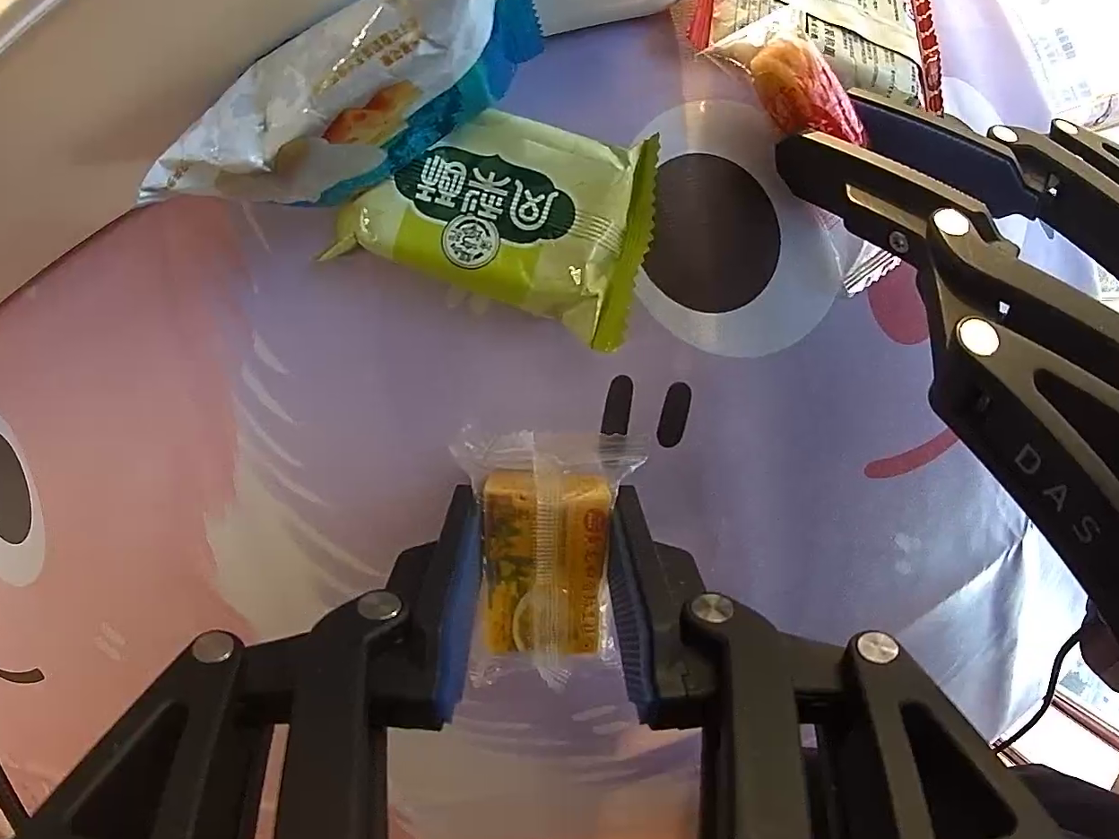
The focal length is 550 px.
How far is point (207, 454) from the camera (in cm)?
12.5
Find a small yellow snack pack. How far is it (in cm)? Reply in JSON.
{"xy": [544, 569], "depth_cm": 11.4}
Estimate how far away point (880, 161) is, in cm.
9.4
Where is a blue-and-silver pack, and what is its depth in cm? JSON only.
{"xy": [360, 94], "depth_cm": 7.4}
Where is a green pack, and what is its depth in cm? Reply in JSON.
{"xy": [508, 220], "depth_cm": 11.1}
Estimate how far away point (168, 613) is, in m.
0.128
